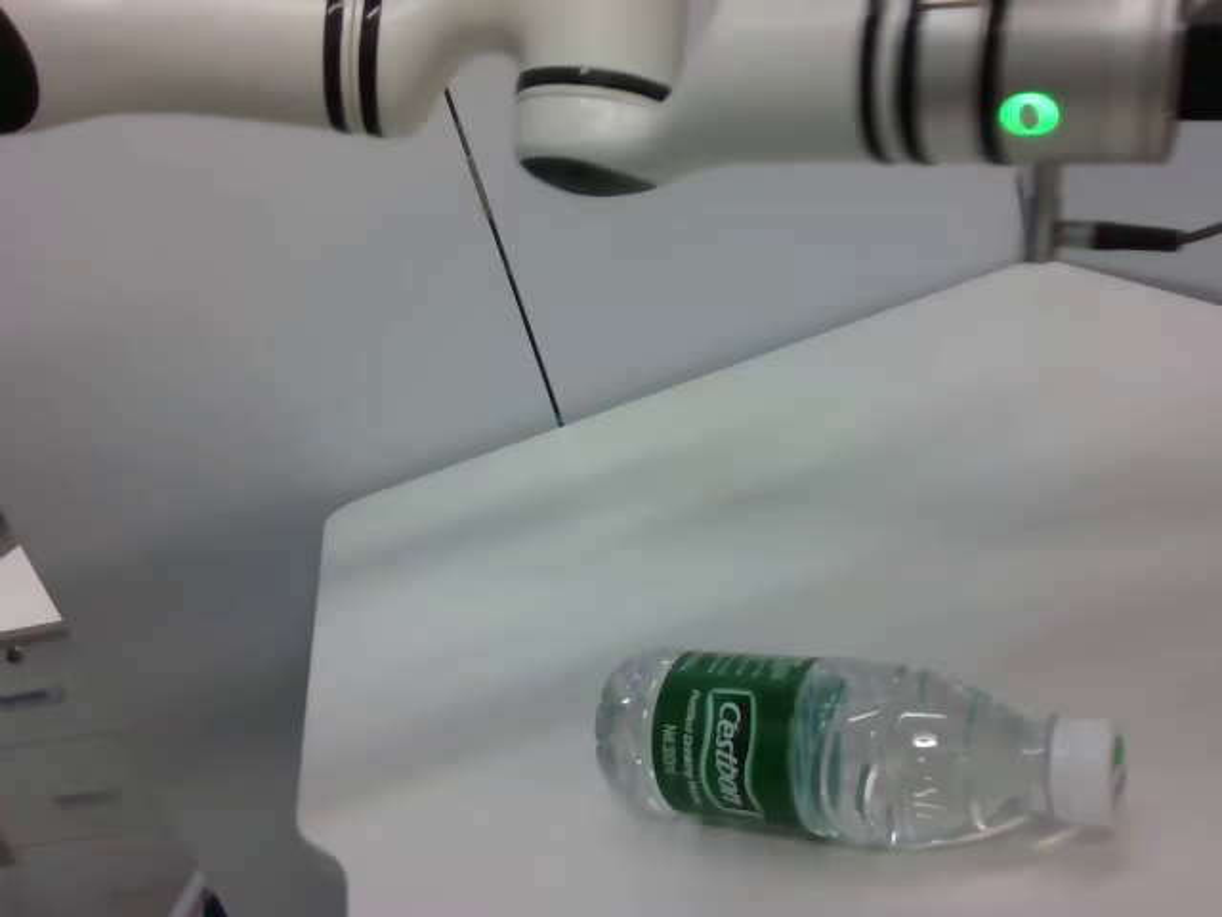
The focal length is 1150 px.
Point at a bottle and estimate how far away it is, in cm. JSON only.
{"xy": [854, 753], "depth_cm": 38.1}
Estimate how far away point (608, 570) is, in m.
0.653
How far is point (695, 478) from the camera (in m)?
0.736
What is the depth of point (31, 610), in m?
1.476
